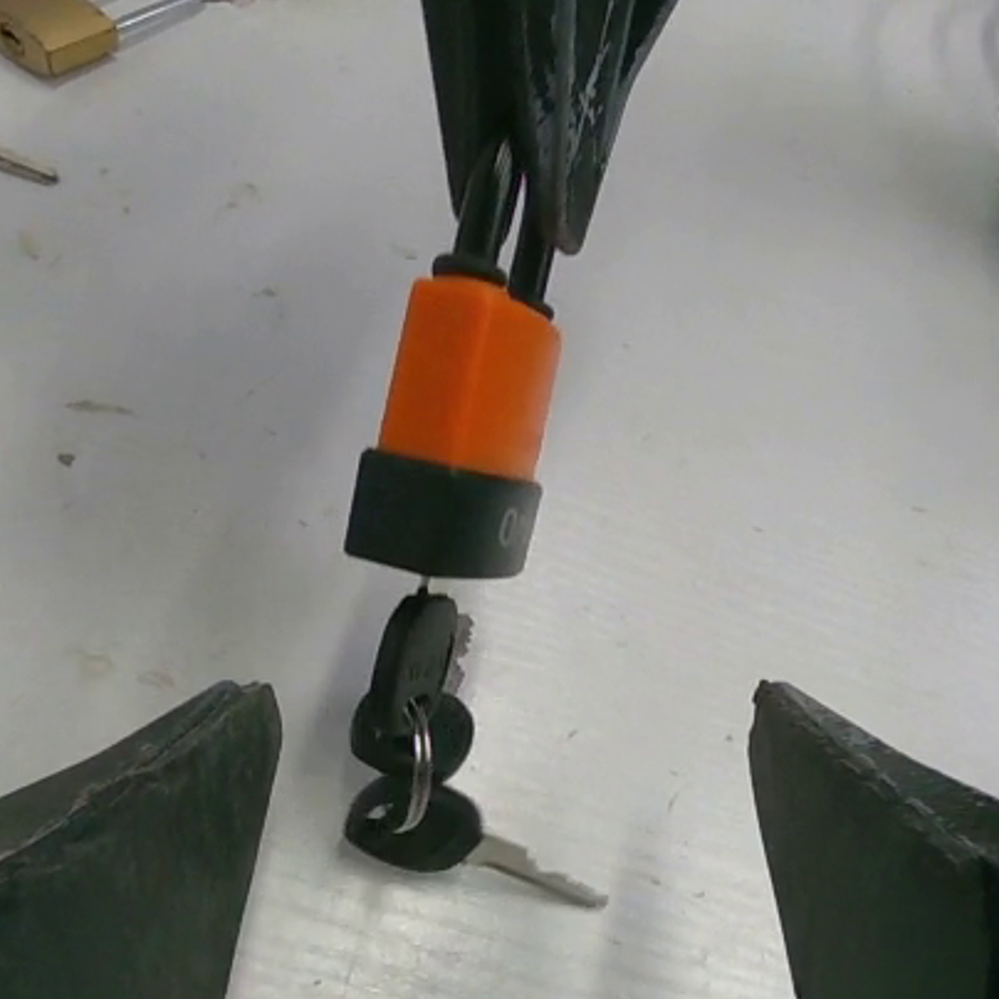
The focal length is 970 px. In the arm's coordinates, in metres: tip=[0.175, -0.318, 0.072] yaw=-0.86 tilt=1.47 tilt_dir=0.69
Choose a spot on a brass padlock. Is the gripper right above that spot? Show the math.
Brass padlock: pixel (48, 23)
Spot straight below the gripper: (474, 790)
Gap right in the picture ≈ -0.133 m
Gap up in the picture ≈ 0.220 m
Picture right, in the arm's axes = (cos(yaw), sin(yaw)) = (cos(-0.86), sin(-0.86)) = (0.652, -0.758)
Picture up, in the arm's axes = (-sin(yaw), cos(yaw)) = (0.758, 0.652)
Move = gap right × picture right + gap up × picture up = -0.133 × (0.652, -0.758) + 0.220 × (0.758, 0.652) = (0.080, 0.244) m
Target = tip + move = (0.175, -0.318) + (0.080, 0.244) = (0.255, -0.074) m
Length of the move = √(0.080² + 0.244²) = 0.257 m
Lined up (within 0.02 m)? 0.257 ≥ 0.02, so no
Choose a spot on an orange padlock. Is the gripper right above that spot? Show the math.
Orange padlock: pixel (468, 406)
Spot straight below the gripper: (474, 790)
Gap right in the picture ≈ -0.013 m
Gap up in the picture ≈ 0.028 m
Picture right, in the arm's axes = (cos(yaw), sin(yaw)) = (cos(-0.86), sin(-0.86)) = (0.652, -0.758)
Picture up, in the arm's axes = (-sin(yaw), cos(yaw)) = (0.758, 0.652)
Move = gap right × picture right + gap up × picture up = -0.013 × (0.652, -0.758) + 0.028 × (0.758, 0.652) = (0.013, 0.028) m
Target = tip + move = (0.175, -0.318) + (0.013, 0.028) = (0.188, -0.290) m
Length of the move = √(0.013² + 0.028²) = 0.031 m
Lined up (within 0.02 m)? 0.031 ≥ 0.02, so no
